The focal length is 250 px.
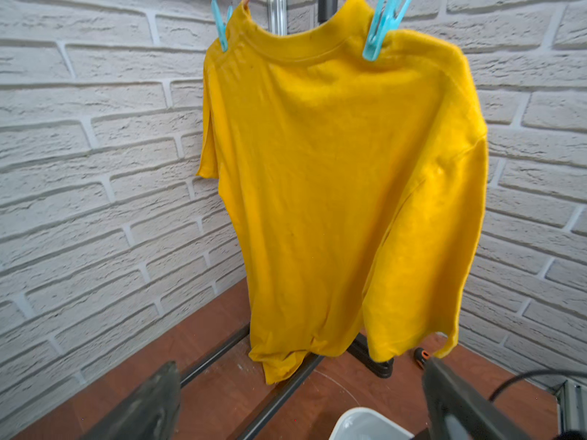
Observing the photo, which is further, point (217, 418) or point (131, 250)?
point (131, 250)

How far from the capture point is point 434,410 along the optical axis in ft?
0.268

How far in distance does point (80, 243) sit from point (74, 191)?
0.088 m

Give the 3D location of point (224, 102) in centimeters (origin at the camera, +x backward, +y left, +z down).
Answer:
(-41.2, 11.1, -17.8)

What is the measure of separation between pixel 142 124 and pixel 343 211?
41.8cm

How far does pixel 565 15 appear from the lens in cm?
31.2

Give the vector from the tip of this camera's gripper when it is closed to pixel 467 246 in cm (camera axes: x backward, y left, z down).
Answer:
(-8.9, -12.9, -3.4)

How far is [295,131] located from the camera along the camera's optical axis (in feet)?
0.978

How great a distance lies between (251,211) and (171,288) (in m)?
0.339

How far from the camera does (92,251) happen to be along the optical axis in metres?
0.473

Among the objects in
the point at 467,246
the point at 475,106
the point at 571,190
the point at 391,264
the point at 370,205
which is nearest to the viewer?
the point at 475,106

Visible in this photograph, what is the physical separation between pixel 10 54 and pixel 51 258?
281 millimetres

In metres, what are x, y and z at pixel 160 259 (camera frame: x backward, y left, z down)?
(-0.570, 0.299, 0.085)

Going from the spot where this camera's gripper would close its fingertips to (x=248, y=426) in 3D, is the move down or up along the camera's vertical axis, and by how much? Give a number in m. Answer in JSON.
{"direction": "down", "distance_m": 0.258}

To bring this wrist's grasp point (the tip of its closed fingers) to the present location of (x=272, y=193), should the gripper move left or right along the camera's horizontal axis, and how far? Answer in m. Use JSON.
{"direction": "left", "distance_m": 0.035}

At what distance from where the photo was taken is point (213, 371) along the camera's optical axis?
507mm

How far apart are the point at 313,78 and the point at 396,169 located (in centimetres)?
12.5

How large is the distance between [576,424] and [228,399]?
0.612 meters

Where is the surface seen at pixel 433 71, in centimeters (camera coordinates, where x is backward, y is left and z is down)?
(-17.2, -9.9, -9.8)

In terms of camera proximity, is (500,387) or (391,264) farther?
(500,387)

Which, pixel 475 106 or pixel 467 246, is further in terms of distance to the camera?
pixel 467 246

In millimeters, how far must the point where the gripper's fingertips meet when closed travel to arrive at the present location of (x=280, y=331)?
388

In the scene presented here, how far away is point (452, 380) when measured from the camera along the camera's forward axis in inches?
2.96

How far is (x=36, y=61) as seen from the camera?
14.20 inches

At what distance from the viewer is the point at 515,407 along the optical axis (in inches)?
16.61

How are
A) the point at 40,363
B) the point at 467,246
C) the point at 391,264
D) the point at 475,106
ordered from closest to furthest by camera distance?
the point at 475,106 → the point at 467,246 → the point at 391,264 → the point at 40,363

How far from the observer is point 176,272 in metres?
0.606
